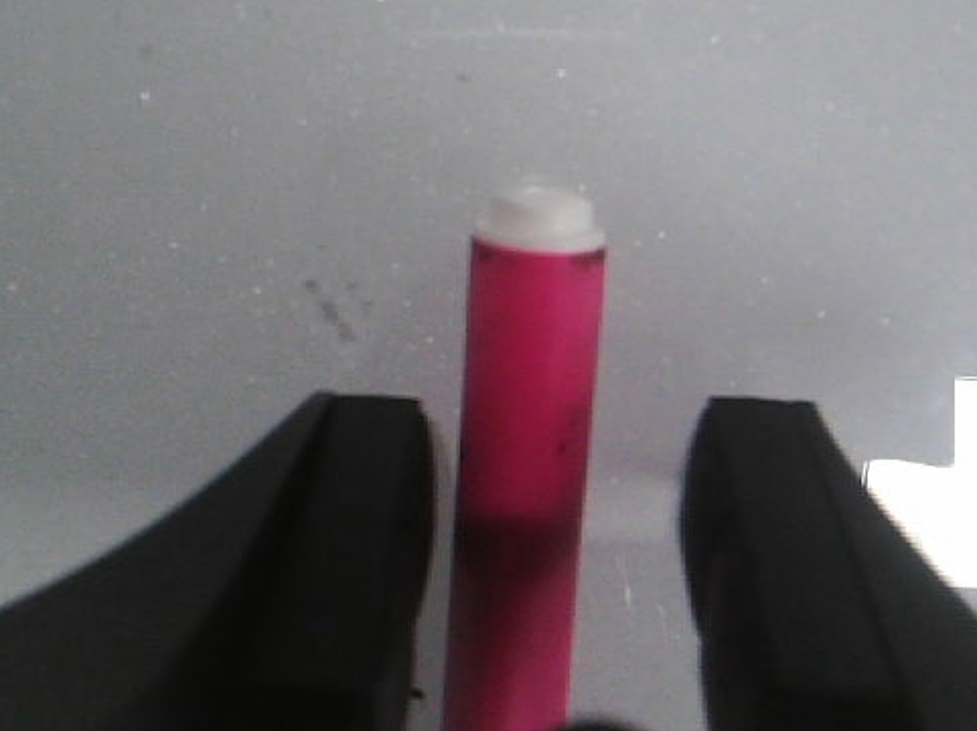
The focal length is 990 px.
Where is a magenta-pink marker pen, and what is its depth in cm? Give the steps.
Position in the image: (536, 248)
Edge pixels: (458, 479), (582, 487)
Apparent span = √((582 − 458)² + (487 − 479)²) = 124 px
Real span ≈ 1.5 cm
Depth = focal length × real span ÷ apparent span = 990 × 1.5 ÷ 124 = 12.0 cm
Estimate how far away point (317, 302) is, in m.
0.128
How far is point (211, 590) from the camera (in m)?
0.077
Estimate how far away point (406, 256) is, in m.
0.127
